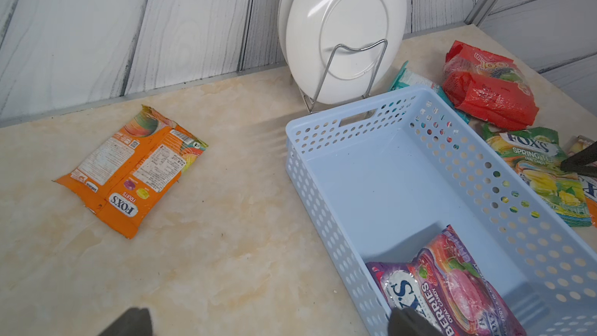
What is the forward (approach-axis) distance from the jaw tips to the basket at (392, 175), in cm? 28.8 cm
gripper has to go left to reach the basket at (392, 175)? no
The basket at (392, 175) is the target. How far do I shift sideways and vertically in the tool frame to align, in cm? 20.3 cm to the right, 10.2 cm down
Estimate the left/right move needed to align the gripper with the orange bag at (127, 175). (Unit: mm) 183 mm to the left
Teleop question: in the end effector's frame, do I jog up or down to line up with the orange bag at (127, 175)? down
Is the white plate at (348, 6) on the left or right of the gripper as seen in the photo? right
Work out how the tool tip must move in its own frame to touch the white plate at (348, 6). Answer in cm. 11.6 cm to the right, 11.3 cm up, 33.2 cm forward
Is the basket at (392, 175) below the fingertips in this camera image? no
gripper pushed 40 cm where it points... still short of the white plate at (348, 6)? no
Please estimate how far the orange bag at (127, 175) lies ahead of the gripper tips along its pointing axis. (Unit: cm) 24.4 cm
